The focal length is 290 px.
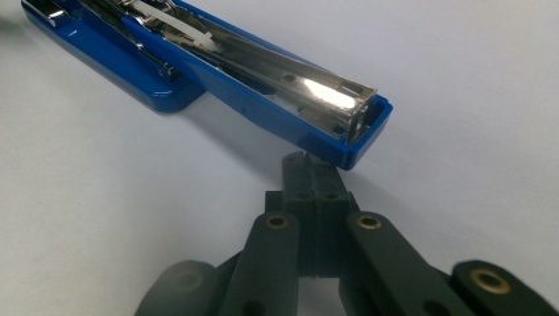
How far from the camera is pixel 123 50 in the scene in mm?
139

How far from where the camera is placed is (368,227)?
0.220 ft

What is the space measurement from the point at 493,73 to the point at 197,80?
150mm

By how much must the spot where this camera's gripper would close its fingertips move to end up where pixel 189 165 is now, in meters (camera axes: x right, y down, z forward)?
(-0.046, -0.003, 0.007)

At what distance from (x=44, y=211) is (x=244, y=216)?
7.7 centimetres

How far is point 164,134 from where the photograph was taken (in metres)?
0.128

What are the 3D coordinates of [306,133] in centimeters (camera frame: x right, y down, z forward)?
(0.9, -0.7, 9.0)

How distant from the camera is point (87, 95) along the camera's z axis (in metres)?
0.139

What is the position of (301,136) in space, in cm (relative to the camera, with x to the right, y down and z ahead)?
(0.7, -0.7, 9.3)

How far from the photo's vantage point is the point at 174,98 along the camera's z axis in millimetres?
128

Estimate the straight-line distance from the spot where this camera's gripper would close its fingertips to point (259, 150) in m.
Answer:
0.023

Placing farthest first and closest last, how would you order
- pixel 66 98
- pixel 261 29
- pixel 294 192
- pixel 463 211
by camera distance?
pixel 261 29 → pixel 66 98 → pixel 463 211 → pixel 294 192

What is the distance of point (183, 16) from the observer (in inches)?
4.74

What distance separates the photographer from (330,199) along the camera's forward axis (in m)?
0.073

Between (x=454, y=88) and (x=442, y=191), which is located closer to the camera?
(x=442, y=191)

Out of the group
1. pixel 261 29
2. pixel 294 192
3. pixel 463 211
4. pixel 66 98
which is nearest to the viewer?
pixel 294 192

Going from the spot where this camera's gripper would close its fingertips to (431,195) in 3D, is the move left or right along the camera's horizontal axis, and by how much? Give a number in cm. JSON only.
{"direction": "right", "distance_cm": 5.2}

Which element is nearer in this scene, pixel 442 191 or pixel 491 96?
pixel 442 191

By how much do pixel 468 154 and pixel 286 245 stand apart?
0.341ft

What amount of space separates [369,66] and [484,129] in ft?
0.203

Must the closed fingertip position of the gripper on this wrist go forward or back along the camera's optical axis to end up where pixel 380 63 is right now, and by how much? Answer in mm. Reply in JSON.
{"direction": "forward", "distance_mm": 40}

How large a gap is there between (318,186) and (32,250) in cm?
10.4

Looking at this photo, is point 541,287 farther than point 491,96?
No

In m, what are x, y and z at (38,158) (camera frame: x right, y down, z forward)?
(-0.102, 0.001, 0.121)

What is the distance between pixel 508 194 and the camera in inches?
4.47

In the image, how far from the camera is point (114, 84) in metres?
0.143

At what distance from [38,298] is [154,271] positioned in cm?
3.7
